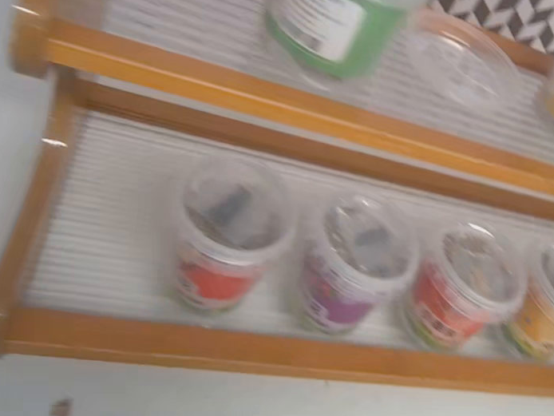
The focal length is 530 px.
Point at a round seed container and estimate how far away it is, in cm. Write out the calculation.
Position in the image: (360, 259)
Opposite edges: (302, 292), (404, 219)
Apparent span = sqrt((404 - 302)^2 + (292 - 219)^2) = 125 px
Physical span ≈ 7.7 cm
Distance = focal length * physical span / apparent span = 530 * 7.7 / 125 = 32.6 cm
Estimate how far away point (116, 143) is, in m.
0.376
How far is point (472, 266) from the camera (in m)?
0.349
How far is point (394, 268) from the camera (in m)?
0.313
